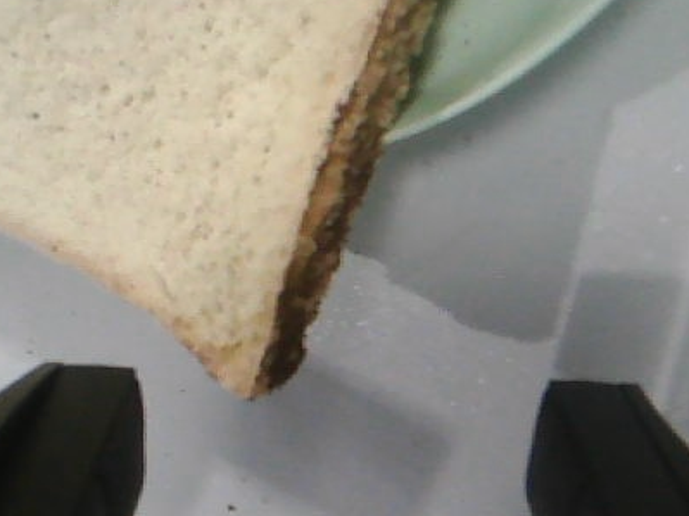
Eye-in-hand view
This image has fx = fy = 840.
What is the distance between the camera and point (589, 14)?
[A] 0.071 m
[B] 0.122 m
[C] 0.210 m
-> B
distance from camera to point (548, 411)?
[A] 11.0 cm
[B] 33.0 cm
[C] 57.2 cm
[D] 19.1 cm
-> A
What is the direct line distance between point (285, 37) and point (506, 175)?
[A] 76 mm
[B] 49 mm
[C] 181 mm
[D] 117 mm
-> B
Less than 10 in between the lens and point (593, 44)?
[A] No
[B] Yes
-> B
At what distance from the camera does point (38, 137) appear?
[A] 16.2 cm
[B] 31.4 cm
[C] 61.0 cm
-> A
